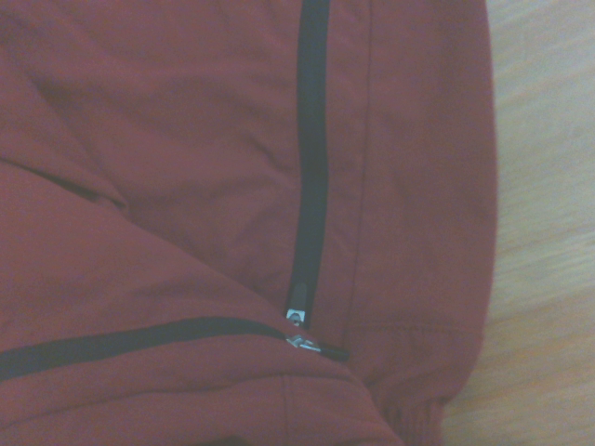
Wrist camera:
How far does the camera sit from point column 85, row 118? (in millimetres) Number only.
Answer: 223
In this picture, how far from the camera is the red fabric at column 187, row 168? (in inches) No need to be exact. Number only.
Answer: 9
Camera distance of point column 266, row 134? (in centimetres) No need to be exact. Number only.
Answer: 22
